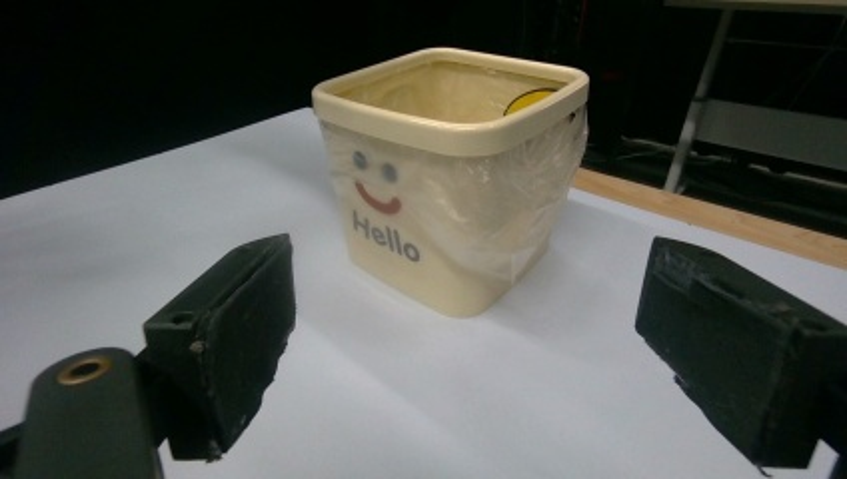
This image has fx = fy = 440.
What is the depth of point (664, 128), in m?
1.822
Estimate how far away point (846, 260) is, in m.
0.400
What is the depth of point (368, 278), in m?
0.364
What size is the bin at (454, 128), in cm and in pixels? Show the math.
Real span ≈ 17.0 cm
Edges: (331, 162), (564, 200)
Span in the image = √((564 − 331)² + (200 − 162)²) = 236 px
